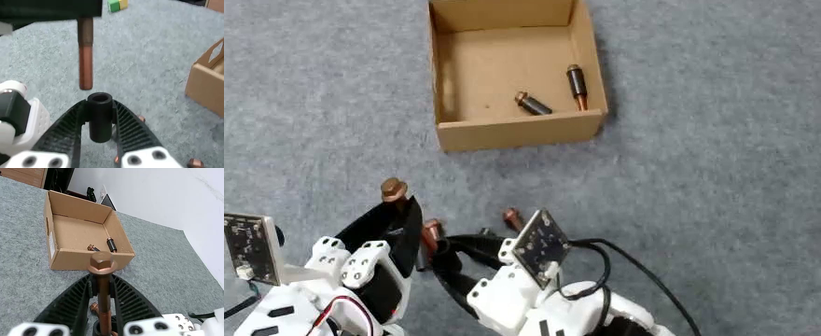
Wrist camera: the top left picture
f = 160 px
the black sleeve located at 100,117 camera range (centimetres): 12.4
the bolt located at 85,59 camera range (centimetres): 10.5
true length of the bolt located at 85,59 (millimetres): 48
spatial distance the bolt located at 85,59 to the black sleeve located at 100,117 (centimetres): 4.7
